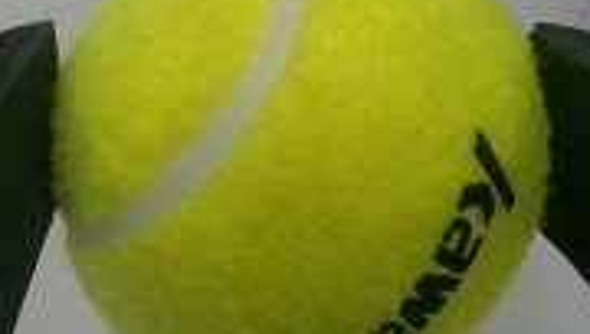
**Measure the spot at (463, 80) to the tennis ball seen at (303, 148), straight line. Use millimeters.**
22 millimeters

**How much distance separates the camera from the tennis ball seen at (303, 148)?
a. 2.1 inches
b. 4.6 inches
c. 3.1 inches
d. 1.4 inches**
c. 3.1 inches

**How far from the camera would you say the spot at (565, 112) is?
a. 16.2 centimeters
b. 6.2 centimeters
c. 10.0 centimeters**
c. 10.0 centimeters

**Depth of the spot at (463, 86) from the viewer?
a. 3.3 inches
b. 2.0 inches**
a. 3.3 inches

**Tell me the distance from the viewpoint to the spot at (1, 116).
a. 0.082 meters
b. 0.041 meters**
a. 0.082 meters

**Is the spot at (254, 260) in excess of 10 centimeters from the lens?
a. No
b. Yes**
a. No

